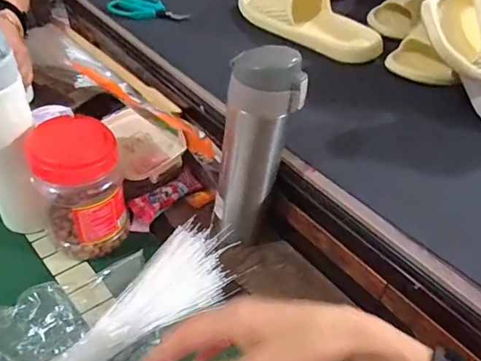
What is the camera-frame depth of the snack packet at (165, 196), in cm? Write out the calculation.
Opposite edges: (132, 221), (199, 182)
Real span across the line of sight ≈ 10.0 cm
Span in pixels = sqrt((199 - 132)^2 + (221 - 182)^2) = 78 px
Focal length ≈ 460 px
Depth = focal length * real span / span in pixels = 460 * 10.0 / 78 = 59.0 cm
